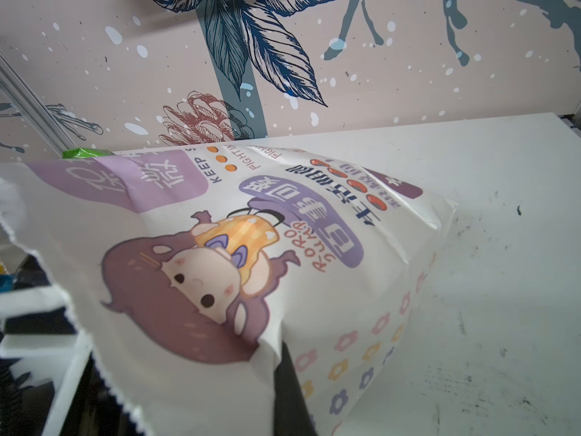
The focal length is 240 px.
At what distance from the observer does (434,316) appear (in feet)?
0.856

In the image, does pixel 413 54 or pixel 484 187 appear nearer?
pixel 484 187

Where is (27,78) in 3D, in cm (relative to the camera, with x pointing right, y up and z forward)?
(-67.5, 33.6, 57.1)

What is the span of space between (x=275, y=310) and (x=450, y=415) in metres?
0.219

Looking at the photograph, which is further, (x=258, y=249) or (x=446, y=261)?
(x=446, y=261)

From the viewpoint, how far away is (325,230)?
0.424 feet

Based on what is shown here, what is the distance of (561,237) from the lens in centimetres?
29.6

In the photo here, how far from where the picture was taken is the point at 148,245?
0.097 metres

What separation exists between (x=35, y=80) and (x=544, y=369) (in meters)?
1.039

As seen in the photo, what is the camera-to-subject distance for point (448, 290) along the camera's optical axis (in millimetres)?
276

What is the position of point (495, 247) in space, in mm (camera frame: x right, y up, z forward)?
(235, -32, 300)

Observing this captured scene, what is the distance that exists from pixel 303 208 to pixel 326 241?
0.083 feet

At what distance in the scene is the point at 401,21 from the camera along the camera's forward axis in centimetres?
40.6

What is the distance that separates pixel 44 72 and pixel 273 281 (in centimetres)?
84.1

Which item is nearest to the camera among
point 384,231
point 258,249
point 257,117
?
point 258,249

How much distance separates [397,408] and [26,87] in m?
0.990

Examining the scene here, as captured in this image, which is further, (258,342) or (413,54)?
(413,54)

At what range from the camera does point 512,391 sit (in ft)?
0.708

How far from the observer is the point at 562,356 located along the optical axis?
226 mm

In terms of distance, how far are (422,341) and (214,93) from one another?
55.7 cm

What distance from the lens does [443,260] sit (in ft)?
0.982

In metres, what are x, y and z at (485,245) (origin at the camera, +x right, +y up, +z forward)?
(0.227, -0.029, 0.304)

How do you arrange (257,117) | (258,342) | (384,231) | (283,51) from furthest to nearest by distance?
1. (257,117)
2. (283,51)
3. (384,231)
4. (258,342)
